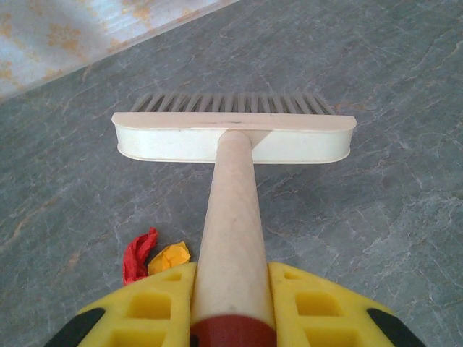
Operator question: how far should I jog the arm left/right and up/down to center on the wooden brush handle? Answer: 1mm to the left, then 13mm up.
